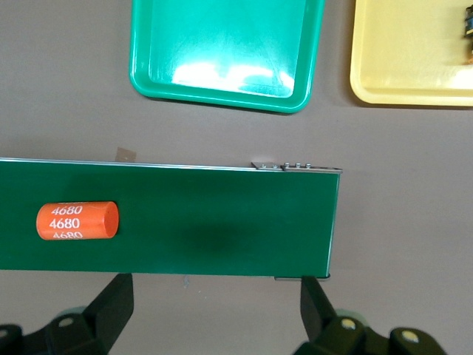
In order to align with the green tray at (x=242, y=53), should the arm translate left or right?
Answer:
right
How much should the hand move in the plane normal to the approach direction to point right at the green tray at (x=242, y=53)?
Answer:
right 1.9 cm, then up 20.9 cm
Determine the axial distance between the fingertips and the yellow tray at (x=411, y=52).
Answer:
27.6 cm
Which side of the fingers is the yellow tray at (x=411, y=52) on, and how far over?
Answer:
right 26.7 cm
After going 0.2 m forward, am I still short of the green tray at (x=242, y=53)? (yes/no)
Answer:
yes
